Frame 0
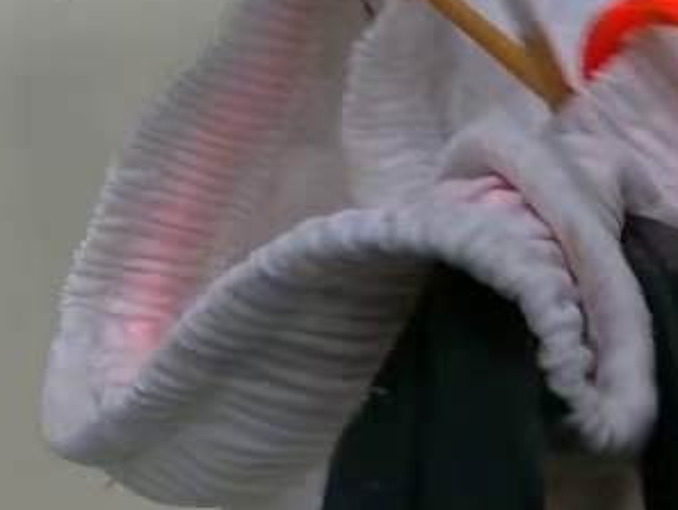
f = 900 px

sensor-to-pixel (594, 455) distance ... 6.5 cm
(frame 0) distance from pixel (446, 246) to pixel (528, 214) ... 0.9 cm
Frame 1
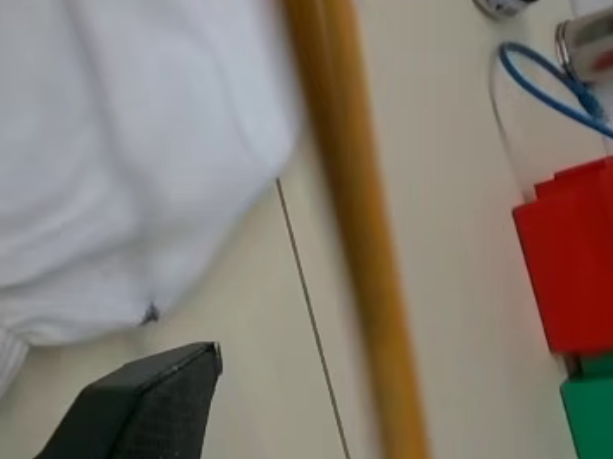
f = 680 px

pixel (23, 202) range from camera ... 19.1 cm
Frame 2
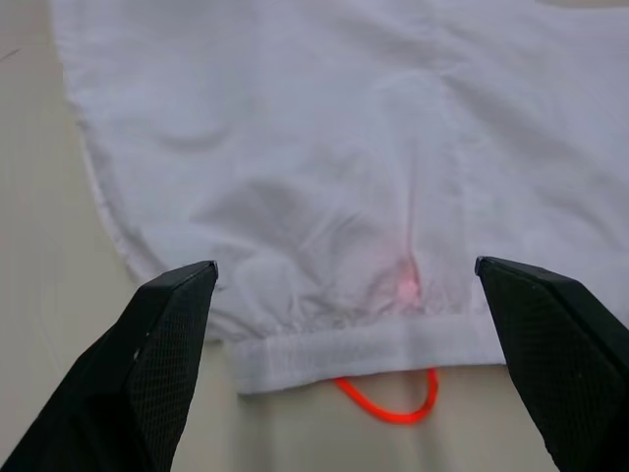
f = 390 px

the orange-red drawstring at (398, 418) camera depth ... 17.8 cm
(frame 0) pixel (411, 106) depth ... 12.2 cm
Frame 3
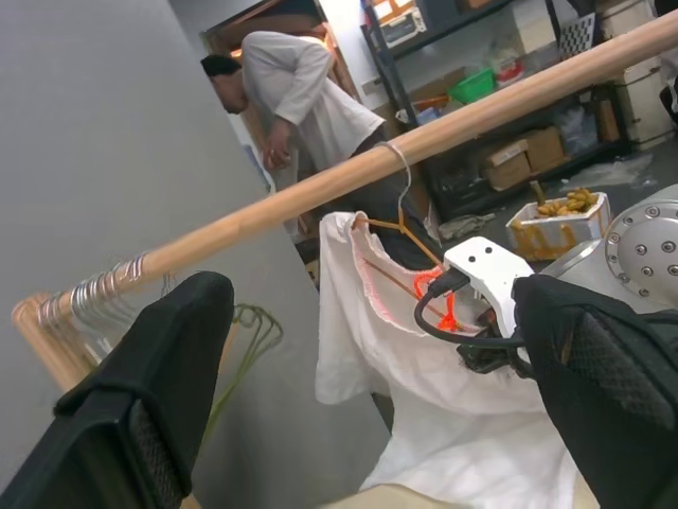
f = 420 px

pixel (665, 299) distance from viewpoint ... 23.8 cm
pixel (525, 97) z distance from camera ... 30.9 cm
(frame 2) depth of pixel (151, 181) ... 20.3 cm
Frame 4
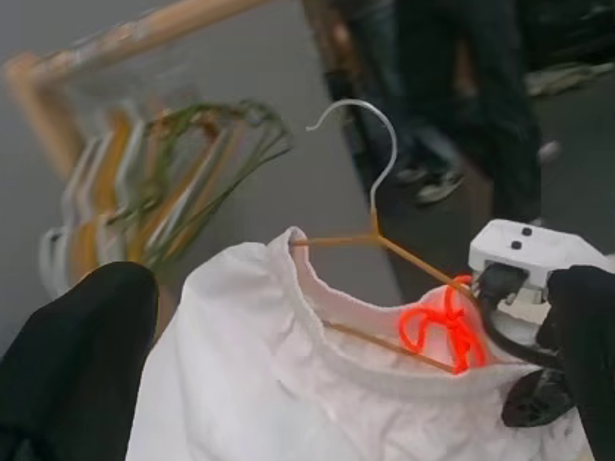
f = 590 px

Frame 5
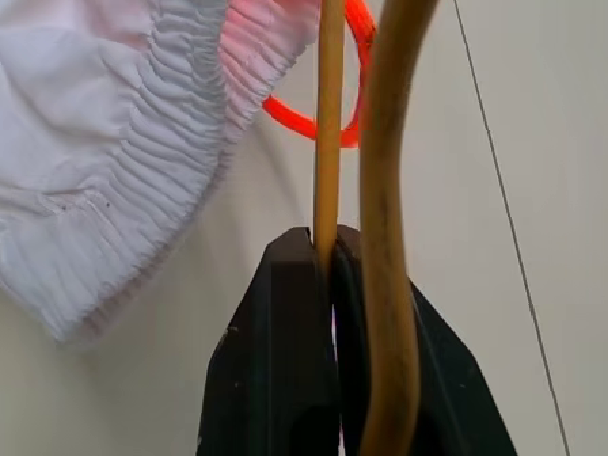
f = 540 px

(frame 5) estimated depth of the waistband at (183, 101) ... 9.9 cm
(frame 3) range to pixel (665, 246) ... 23.1 cm
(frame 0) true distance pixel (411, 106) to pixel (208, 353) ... 4.9 cm
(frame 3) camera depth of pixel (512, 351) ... 29.9 cm
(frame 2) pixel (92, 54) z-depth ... 22.8 cm
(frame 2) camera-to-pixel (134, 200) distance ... 20.0 cm
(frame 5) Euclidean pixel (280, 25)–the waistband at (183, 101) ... 2.4 cm
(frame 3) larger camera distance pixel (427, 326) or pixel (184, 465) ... pixel (427, 326)
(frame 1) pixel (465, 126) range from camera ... 42.2 cm
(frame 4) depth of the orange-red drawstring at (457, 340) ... 34.5 cm
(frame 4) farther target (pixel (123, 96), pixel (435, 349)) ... pixel (123, 96)
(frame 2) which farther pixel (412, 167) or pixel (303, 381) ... pixel (412, 167)
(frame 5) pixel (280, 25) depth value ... 10.2 cm
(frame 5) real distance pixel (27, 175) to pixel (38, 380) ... 5.8 cm
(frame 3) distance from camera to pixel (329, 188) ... 35.6 cm
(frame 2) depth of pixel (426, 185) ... 21.9 cm
